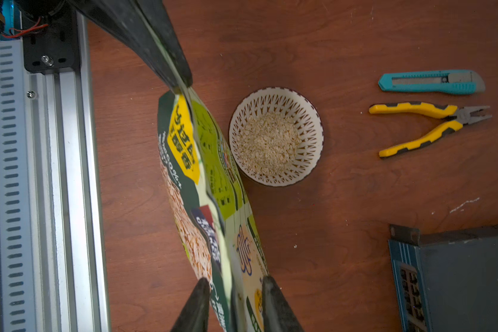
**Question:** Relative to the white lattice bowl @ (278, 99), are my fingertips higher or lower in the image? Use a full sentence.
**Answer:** In the image, the fingertips appear lower than the white lattice bowl @ (278, 99).

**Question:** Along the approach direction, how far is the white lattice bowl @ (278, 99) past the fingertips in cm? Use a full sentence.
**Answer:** Moving straight along its axis, the tool tip reaches the level of the white lattice bowl after 21.2 cm.

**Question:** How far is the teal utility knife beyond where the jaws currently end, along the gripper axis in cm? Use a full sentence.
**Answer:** The forward distance from the fingertips along the approach axis to the teal utility knife is 27.2 cm.

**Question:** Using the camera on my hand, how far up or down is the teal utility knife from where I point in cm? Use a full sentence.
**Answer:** The gripper's vertical error to the teal utility knife, expressed in its own frame, is 7.2 cm up.

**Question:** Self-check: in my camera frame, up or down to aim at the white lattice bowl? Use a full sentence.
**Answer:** For the jaws to point directly at the white lattice bowl, the camera frame direction is up.

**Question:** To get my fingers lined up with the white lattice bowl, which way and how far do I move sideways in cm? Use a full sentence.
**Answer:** Seen from the wrist camera, the white lattice bowl is offset from the fingertips by 5.1 cm to the right.

